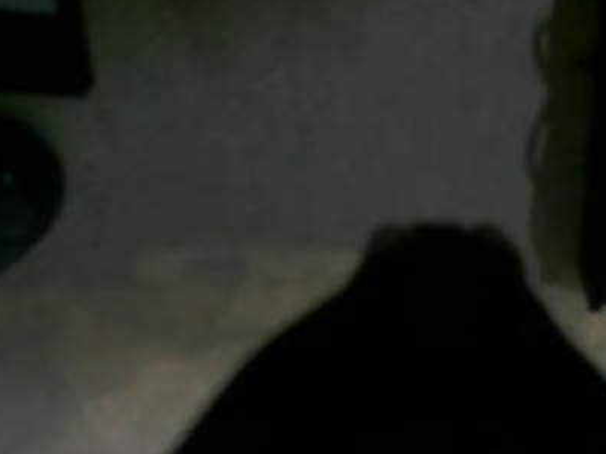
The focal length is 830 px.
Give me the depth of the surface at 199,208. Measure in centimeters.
75.1 cm
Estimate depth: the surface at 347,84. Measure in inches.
26.3 in
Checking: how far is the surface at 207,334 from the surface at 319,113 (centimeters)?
26.4 cm
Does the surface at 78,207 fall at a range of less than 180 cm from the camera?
Yes
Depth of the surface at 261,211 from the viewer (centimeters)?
74.0 cm
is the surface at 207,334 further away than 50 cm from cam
Yes
